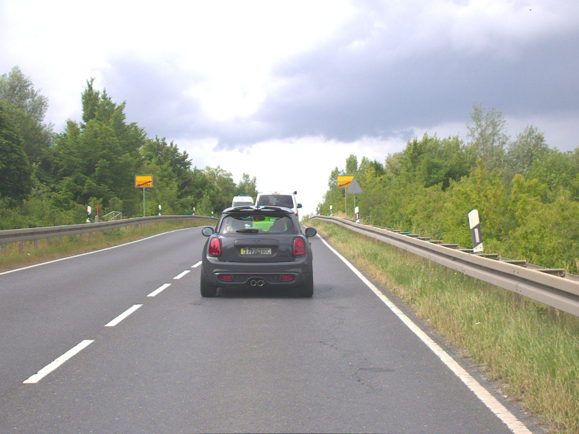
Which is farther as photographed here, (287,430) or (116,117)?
(116,117)

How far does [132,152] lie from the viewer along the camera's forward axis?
7450 centimetres

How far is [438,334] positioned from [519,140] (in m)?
58.7

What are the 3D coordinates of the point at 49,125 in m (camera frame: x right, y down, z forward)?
(-14.73, -5.61, 76.10)

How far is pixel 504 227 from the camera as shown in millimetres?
28786

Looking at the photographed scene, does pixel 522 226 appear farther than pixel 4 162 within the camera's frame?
No

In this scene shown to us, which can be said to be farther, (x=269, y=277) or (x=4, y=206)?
(x=4, y=206)

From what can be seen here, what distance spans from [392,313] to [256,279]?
249 centimetres

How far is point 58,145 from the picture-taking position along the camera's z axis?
7875 cm

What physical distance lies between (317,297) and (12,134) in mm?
30562

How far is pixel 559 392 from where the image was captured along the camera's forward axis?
883 centimetres

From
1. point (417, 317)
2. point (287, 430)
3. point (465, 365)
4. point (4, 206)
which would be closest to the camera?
point (287, 430)

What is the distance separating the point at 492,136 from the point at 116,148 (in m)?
21.6

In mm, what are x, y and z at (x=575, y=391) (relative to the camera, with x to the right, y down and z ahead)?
(2009, 1218, 8718)

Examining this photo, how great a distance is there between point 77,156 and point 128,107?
14.7ft

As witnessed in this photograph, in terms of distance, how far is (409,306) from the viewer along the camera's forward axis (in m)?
17.8

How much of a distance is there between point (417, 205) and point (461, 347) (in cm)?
3234

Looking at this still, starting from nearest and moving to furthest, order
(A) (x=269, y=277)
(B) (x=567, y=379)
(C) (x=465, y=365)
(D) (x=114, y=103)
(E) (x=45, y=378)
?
(B) (x=567, y=379) → (E) (x=45, y=378) → (C) (x=465, y=365) → (A) (x=269, y=277) → (D) (x=114, y=103)

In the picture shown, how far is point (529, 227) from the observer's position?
27.9 meters

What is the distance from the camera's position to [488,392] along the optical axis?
9802 millimetres

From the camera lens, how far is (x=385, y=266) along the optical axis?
25612 mm

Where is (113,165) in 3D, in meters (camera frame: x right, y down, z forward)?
(-10.27, -2.99, 72.30)

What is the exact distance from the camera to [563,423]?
26.8 ft
